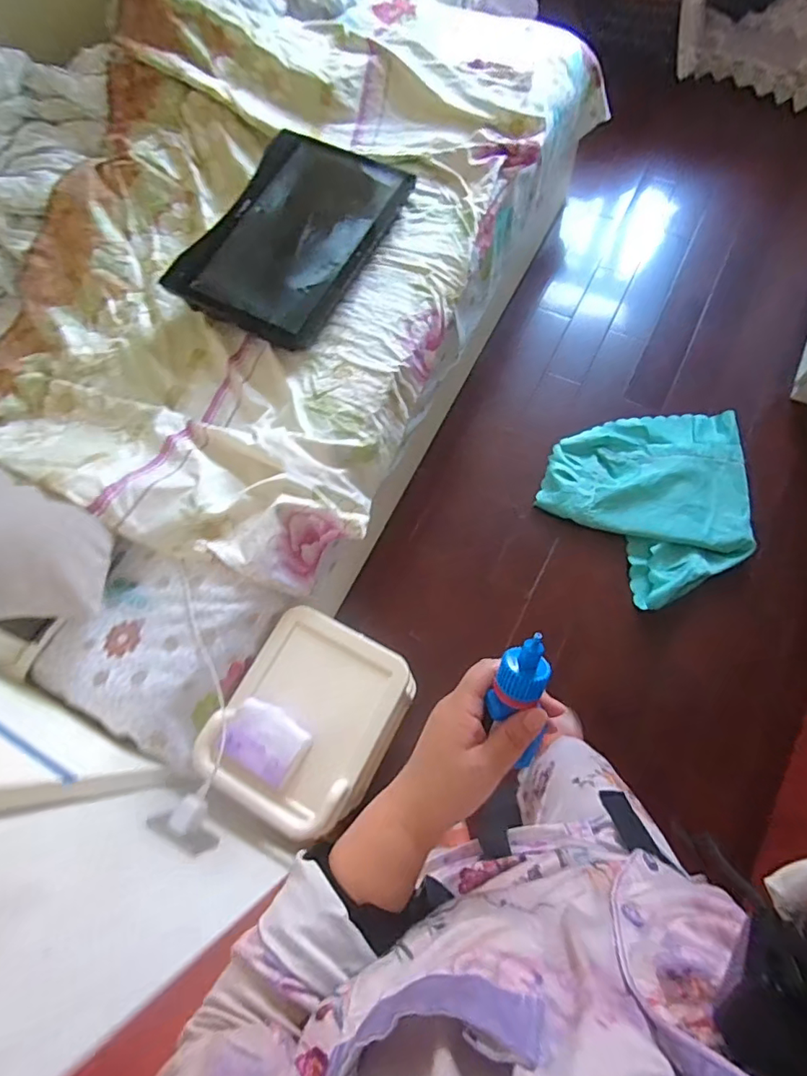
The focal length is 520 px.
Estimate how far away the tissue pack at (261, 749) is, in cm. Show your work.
Edges: (228, 719), (298, 763)
Real span ≈ 14.2 cm
Apparent span = √((298 - 228)² + (763 - 719)²) = 83 px
Distance = focal length × real span / apparent span = 520 × 14.2 / 83 = 89.0 cm
